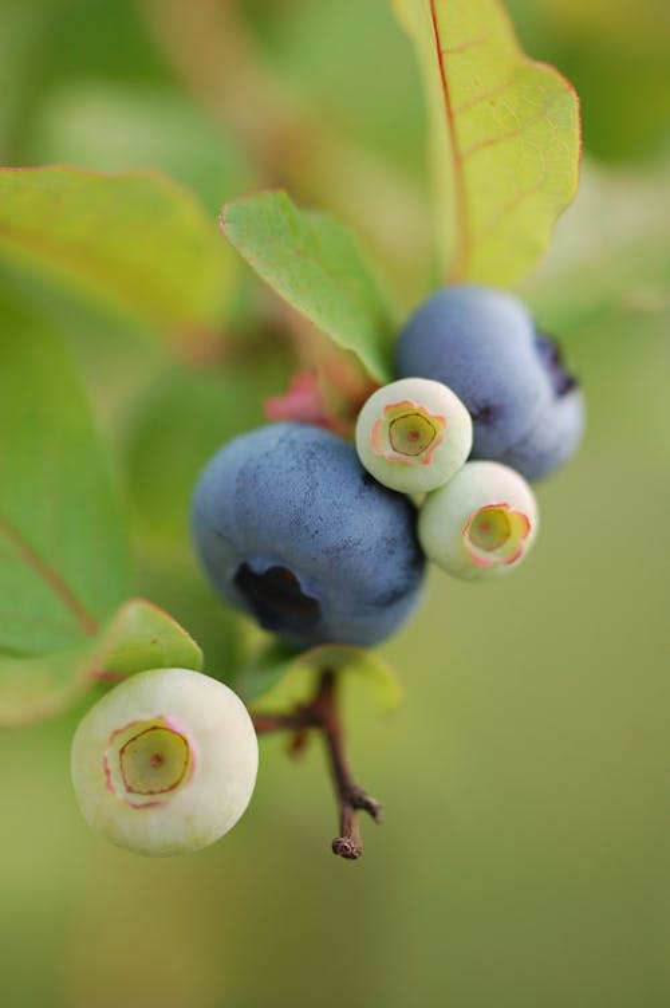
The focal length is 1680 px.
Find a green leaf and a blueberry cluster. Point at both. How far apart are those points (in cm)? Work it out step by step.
Green leaf: at (315, 272), depth ≈ 10.6 cm
Blueberry cluster: at (394, 479), depth ≈ 10.0 cm
Gap in the image plane ≈ 1.4 cm
Depth gap = 10.6 − 10.0 = 0.6 cm
Total distance = √(gap in the image plane² + depth gap²) = √(1.4² + 0.6²) = 1.5 cm
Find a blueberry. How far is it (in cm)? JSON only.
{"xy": [307, 538], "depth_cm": 10.1}
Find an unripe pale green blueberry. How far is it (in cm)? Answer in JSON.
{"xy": [165, 762], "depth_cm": 9.5}
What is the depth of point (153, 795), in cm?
9.4
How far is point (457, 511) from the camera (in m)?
0.100
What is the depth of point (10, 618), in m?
0.109
